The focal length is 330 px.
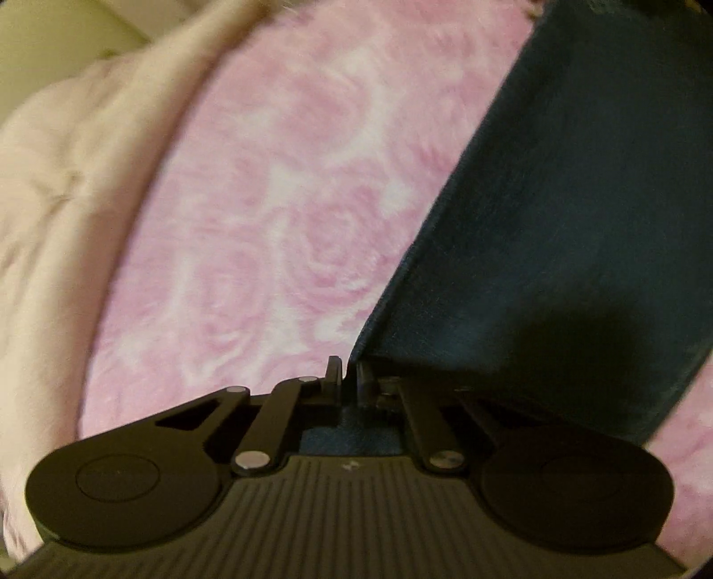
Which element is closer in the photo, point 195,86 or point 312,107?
point 312,107

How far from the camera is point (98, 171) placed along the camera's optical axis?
1.275 feet

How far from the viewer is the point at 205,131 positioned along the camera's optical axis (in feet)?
1.343

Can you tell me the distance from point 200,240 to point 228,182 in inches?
2.74

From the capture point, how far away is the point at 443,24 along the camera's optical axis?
26.3 centimetres

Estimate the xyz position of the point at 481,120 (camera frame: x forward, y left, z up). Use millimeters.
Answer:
(214, -98, 123)

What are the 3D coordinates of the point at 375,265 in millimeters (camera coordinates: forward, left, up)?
(221, -17, 12)

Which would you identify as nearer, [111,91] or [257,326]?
[257,326]

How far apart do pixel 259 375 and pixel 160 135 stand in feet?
1.466

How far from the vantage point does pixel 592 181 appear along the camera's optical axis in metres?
0.153

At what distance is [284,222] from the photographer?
0.272m

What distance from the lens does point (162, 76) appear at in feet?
1.421

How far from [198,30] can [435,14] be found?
47.8 centimetres

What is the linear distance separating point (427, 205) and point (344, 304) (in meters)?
0.087

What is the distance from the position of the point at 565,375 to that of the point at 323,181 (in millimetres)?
224

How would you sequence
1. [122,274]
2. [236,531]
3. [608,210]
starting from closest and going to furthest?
[236,531], [608,210], [122,274]

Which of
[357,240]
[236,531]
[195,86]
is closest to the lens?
[236,531]

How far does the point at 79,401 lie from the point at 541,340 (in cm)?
59.8

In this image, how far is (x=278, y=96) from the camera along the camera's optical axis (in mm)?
346

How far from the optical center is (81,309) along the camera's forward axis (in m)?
0.385

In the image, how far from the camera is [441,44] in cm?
25.5

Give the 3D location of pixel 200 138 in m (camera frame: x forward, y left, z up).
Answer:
(0.407, 0.211, 0.206)

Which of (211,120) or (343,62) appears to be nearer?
(343,62)
